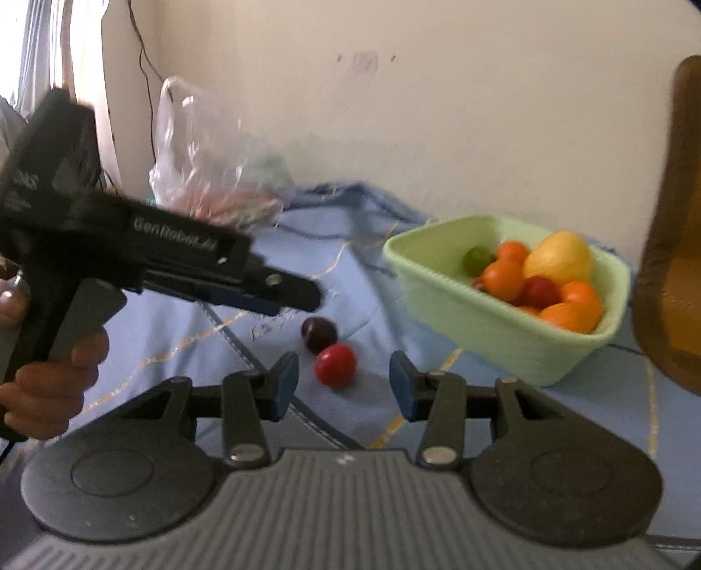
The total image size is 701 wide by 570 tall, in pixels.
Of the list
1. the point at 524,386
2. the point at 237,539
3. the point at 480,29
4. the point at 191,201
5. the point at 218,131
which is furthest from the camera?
the point at 191,201

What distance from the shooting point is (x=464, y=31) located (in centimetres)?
25.1

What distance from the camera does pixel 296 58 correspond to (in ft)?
1.27

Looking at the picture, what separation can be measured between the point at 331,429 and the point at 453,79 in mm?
349

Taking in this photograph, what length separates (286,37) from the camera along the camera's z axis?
1.230 ft

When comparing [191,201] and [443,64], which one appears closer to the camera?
[443,64]

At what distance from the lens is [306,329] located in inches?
8.57

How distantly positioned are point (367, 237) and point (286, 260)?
98 millimetres

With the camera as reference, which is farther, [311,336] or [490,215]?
[490,215]

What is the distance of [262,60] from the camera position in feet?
1.38

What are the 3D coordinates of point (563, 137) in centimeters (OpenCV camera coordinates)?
(22.1, -14.5, 24.8)

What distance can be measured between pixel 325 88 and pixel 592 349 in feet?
1.39

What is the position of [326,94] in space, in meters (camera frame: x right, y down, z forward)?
(-0.022, -0.256, 0.392)

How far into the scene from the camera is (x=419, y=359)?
20.7 cm

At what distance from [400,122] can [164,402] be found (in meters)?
0.38

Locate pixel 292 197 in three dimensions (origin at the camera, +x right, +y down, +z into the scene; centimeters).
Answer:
(-7.2, -12.2, 45.9)

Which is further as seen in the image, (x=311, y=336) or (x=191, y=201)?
(x=191, y=201)

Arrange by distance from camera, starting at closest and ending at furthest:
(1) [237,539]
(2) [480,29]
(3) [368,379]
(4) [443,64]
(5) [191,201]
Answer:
(1) [237,539] < (3) [368,379] < (2) [480,29] < (4) [443,64] < (5) [191,201]

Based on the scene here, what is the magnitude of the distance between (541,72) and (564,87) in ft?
0.09

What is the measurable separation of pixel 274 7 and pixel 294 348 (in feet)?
1.58

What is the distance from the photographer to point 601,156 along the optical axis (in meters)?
0.23

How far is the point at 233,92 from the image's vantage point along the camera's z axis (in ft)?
1.59

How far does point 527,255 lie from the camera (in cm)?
26.9
